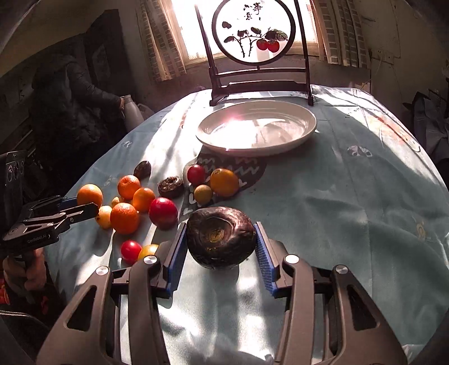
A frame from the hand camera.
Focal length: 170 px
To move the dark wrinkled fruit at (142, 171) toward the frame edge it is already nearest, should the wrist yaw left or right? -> right
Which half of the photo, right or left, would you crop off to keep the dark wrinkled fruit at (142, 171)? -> right
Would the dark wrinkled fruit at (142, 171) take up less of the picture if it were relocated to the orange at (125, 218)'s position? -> no
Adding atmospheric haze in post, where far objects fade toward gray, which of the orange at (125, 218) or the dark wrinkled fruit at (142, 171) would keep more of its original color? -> the orange
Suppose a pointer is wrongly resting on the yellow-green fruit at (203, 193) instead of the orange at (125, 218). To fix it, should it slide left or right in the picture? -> left
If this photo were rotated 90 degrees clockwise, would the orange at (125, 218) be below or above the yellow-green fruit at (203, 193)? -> above
